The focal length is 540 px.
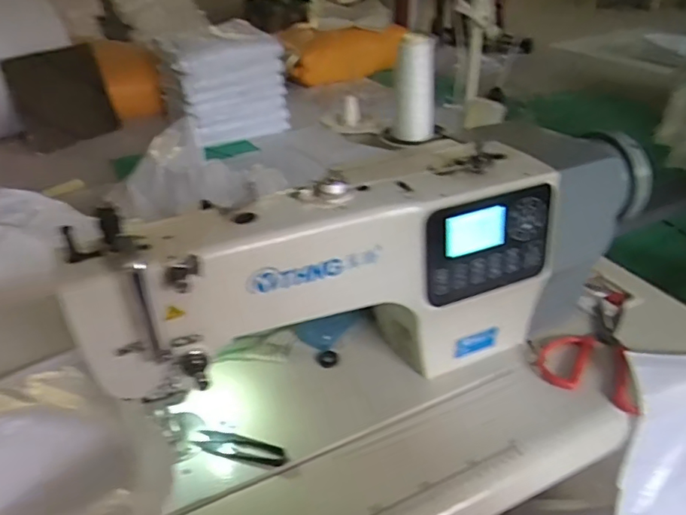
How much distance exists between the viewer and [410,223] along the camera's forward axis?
0.475m

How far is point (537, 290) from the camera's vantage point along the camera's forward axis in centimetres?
60.4

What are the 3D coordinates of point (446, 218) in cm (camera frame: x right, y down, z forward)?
(9.6, -3.6, 49.9)

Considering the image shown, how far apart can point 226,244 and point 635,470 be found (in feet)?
1.585

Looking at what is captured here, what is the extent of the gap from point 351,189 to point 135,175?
1.710m

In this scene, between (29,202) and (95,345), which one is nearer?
(95,345)

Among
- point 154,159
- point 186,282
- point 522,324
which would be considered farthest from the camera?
point 154,159

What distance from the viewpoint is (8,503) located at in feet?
1.550

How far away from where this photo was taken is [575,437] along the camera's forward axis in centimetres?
53.3

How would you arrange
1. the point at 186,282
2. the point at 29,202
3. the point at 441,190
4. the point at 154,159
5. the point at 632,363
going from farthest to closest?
the point at 154,159
the point at 29,202
the point at 632,363
the point at 441,190
the point at 186,282

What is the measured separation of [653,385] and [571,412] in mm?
99

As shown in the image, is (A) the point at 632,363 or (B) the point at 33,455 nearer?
(B) the point at 33,455

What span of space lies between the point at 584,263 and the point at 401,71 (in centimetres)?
44.6

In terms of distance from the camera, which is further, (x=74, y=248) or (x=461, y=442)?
(x=461, y=442)

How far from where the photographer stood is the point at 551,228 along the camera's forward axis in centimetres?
56.3

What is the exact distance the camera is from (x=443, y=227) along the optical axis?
500 mm

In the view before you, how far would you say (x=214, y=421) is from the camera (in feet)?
1.858

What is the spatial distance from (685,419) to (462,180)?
0.379 m

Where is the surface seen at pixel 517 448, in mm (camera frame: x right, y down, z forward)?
(172, 188, 530)

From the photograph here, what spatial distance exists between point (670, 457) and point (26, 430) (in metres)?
0.671

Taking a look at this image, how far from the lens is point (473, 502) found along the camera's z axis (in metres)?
0.487

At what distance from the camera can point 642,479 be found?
0.570 meters

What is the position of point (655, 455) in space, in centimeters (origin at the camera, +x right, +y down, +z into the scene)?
(33.5, 21.2, 57.8)
